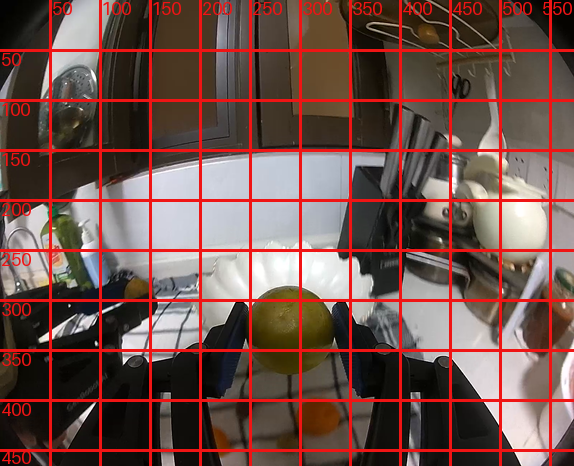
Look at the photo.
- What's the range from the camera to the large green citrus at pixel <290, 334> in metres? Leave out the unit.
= 0.089
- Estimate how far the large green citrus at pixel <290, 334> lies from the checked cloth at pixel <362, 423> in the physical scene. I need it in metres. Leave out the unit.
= 0.201
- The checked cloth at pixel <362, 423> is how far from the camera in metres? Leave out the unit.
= 0.179
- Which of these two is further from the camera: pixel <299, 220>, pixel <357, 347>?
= pixel <299, 220>
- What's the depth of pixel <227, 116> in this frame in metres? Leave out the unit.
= 0.488
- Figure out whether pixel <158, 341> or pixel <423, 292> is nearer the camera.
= pixel <158, 341>
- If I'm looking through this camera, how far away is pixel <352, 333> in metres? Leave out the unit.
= 0.082
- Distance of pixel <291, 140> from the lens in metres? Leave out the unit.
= 0.474
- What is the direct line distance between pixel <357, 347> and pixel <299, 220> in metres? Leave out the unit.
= 0.436
